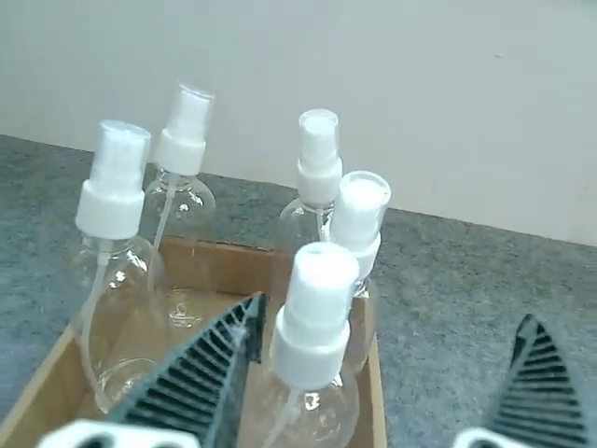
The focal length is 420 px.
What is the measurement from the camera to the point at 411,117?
1.242ft

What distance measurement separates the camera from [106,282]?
17.5 centimetres

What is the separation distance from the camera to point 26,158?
0.407 m

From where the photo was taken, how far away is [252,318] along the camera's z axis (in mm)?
111

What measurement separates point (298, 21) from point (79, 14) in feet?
0.635

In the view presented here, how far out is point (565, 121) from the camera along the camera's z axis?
365 millimetres

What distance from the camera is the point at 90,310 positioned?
181 mm

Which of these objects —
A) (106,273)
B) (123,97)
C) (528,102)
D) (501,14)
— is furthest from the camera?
(123,97)

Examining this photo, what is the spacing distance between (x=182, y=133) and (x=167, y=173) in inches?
0.90

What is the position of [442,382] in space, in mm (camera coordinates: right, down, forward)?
(81, 96, 257)

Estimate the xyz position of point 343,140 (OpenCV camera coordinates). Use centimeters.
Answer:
(3.2, -7.9, 39.8)

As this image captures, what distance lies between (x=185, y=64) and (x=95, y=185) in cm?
25.9

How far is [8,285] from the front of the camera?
0.903 ft

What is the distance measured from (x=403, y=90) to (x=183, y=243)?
236 millimetres

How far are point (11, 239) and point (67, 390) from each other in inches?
6.65

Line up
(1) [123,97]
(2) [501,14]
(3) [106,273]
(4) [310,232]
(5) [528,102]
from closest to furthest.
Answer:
1. (3) [106,273]
2. (4) [310,232]
3. (2) [501,14]
4. (5) [528,102]
5. (1) [123,97]

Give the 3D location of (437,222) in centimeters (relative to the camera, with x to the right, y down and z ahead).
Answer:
(12.3, -0.2, 40.7)

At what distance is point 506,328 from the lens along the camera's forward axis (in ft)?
0.989

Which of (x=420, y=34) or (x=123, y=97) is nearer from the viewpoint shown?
(x=420, y=34)

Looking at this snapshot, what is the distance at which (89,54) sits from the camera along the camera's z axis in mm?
387

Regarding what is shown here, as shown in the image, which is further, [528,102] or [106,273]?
[528,102]

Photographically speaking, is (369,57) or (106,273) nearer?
(106,273)

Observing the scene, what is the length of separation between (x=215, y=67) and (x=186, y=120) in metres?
0.199
